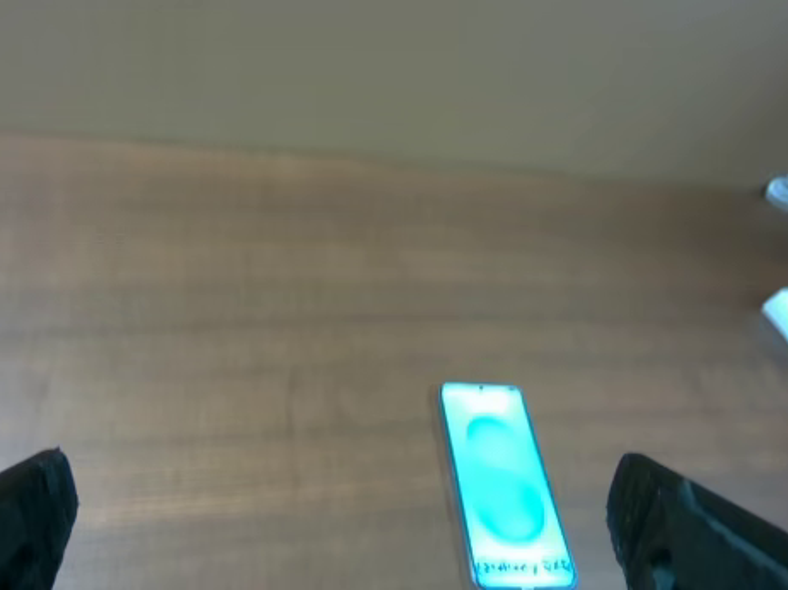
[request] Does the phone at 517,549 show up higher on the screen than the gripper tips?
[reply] No
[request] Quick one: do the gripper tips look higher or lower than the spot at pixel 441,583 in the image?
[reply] Higher
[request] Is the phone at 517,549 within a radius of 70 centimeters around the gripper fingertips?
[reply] Yes
